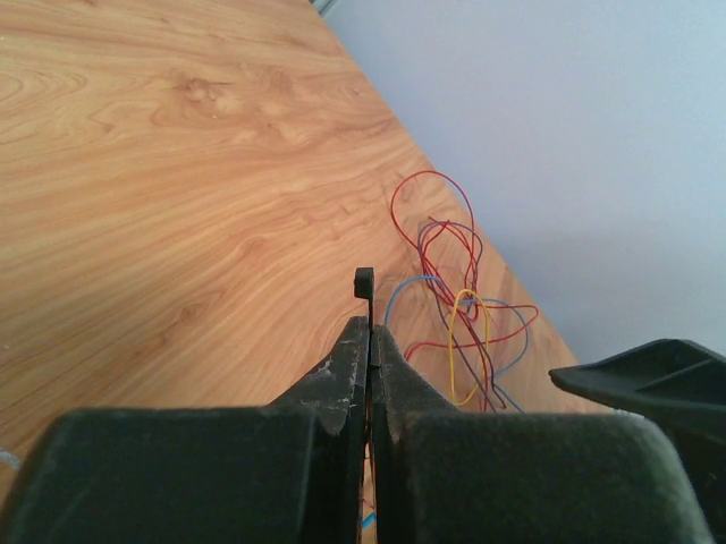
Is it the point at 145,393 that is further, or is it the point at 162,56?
the point at 162,56

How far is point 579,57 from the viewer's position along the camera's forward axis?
56.1 cm

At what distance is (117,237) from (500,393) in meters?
0.307

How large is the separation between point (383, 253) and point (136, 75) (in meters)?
0.196

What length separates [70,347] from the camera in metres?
0.138

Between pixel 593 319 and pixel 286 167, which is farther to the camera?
pixel 593 319

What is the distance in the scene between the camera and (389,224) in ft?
1.251

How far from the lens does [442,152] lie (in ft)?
2.147

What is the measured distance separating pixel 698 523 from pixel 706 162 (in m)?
0.686

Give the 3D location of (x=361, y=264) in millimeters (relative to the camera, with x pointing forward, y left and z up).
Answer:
(307, 6, 8)

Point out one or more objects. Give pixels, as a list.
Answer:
- tie [454, 300]

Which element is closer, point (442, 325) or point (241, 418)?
point (241, 418)

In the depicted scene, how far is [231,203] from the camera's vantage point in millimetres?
236

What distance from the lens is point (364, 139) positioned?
449mm

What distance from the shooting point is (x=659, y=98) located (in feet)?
1.802

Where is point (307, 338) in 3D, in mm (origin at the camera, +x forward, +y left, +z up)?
(225, 31, -32)

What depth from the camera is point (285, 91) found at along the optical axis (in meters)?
0.366

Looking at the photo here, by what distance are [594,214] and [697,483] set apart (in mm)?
469
